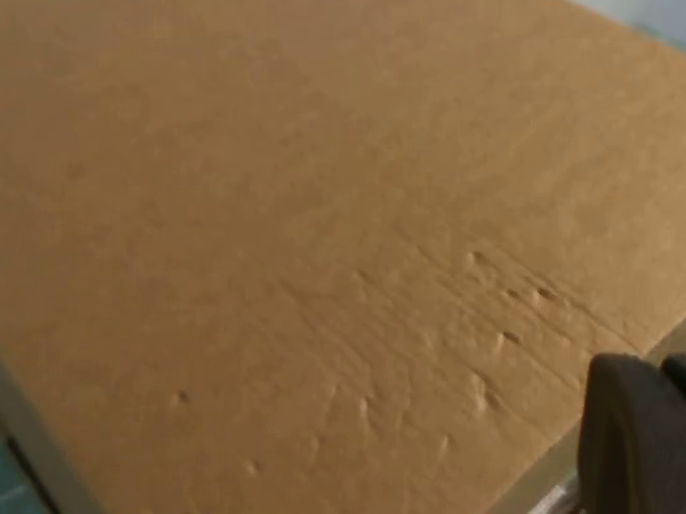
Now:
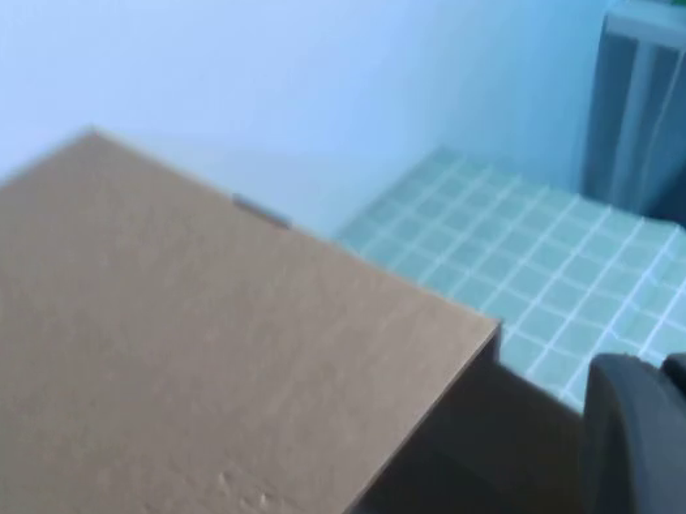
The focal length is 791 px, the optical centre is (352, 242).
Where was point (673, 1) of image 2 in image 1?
out of view
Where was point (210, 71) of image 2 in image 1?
out of view
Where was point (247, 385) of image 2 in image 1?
[499, 157]
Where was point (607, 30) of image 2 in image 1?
out of view
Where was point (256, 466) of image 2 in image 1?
[519, 254]
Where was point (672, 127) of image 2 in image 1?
out of view
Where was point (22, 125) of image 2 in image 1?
out of view
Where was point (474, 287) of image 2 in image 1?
hidden
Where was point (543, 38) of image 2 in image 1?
out of view
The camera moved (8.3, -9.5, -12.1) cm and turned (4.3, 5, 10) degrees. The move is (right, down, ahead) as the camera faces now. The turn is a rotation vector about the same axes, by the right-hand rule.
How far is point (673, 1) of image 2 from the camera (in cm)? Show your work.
In image 1: out of view, so can't triangulate
Depth ~ 124.0 cm
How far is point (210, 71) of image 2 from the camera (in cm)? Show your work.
In image 1: out of view, so can't triangulate
Depth ~ 67.5 cm
